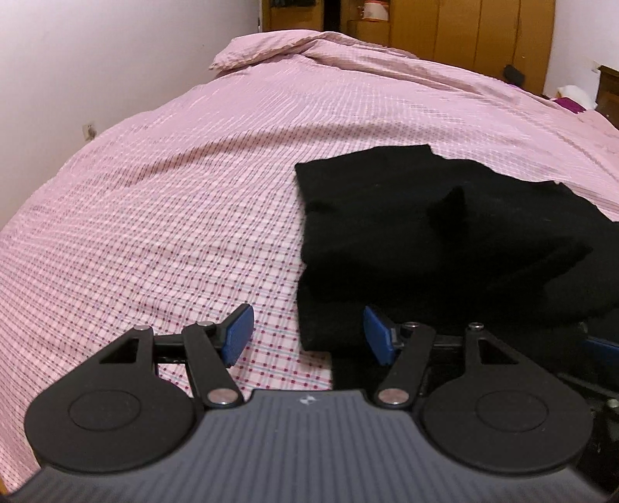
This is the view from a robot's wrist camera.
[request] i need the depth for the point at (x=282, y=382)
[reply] 149 mm
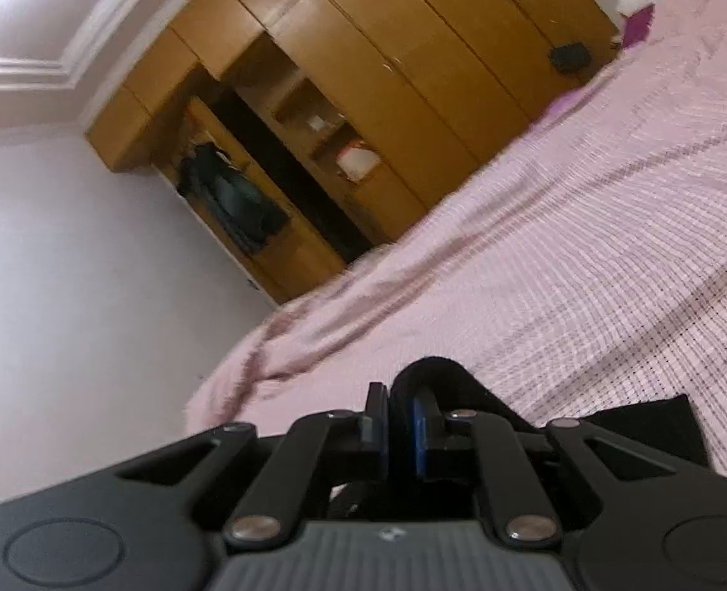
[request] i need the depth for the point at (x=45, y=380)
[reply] 1729 mm
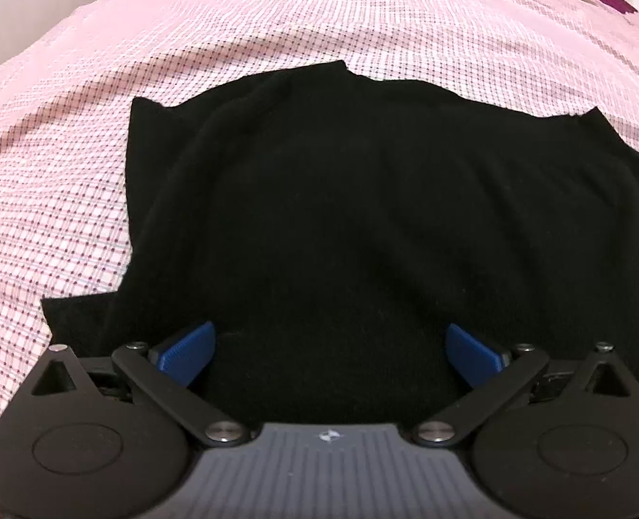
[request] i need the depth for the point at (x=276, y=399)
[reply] 129 mm
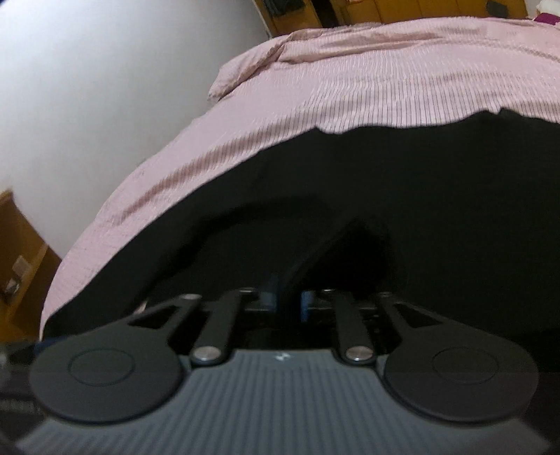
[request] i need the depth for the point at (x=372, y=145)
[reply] 264 mm
